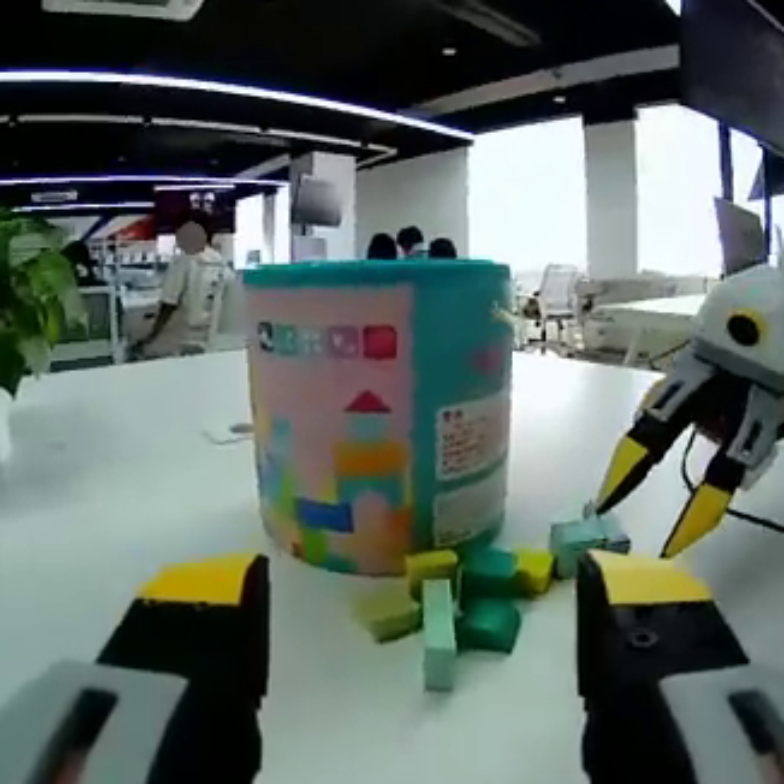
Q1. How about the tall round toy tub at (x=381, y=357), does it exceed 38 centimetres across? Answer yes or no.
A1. no

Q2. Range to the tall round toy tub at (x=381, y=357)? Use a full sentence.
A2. Relative to the camera, the tall round toy tub at (x=381, y=357) sits at a depth of 28.9 centimetres.

